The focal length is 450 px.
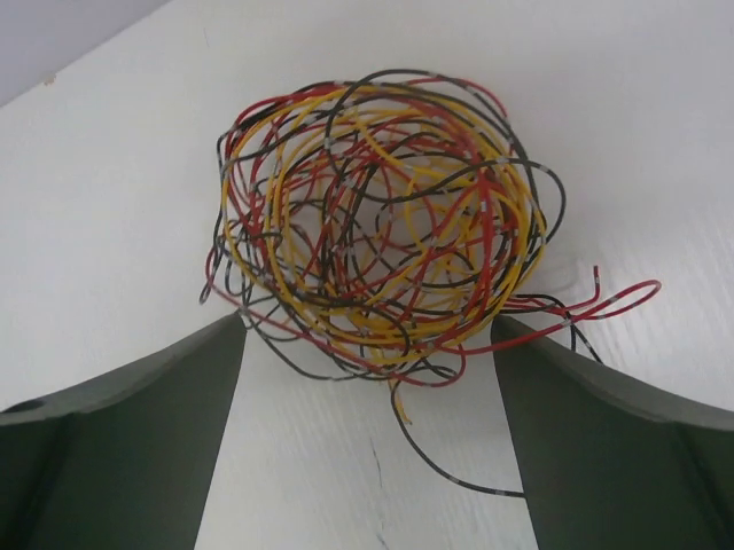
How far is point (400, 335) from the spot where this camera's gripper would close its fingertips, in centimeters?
3.5

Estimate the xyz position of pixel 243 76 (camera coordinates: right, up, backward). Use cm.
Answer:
(-6.8, 10.7, -24.1)

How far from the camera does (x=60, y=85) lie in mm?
276

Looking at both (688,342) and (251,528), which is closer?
(688,342)

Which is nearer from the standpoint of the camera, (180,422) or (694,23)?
(180,422)

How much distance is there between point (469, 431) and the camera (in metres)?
0.208

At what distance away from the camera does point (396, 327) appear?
7.05 inches

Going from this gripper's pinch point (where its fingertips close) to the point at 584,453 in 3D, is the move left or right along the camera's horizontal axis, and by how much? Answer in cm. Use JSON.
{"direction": "right", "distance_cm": 4.3}

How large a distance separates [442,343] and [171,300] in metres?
0.164

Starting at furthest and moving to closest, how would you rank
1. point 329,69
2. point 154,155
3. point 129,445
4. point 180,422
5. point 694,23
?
point 154,155, point 329,69, point 694,23, point 180,422, point 129,445

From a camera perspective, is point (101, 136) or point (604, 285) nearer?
point (604, 285)

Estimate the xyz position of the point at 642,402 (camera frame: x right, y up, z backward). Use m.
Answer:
(0.048, -0.023, -0.078)

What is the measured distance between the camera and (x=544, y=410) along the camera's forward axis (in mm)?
105

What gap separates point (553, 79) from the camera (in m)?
0.198

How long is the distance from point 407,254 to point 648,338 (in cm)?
10.8

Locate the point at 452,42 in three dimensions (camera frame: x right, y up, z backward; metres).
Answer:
(0.039, 0.109, -0.210)

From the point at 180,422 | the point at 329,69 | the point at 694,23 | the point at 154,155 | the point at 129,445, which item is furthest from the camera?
the point at 154,155

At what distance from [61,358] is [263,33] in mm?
233

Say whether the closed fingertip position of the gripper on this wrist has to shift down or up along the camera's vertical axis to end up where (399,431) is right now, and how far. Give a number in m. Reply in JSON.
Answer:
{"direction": "down", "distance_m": 0.059}

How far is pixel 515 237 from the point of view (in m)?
0.169

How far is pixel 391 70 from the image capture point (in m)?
0.216

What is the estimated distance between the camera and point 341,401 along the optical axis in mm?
226

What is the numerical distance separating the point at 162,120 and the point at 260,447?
0.631 ft

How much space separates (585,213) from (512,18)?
95 mm

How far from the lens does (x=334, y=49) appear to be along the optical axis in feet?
0.742

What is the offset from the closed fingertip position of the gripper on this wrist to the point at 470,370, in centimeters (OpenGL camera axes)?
(4.8, -2.7, -5.8)

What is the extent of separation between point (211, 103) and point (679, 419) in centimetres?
25.3
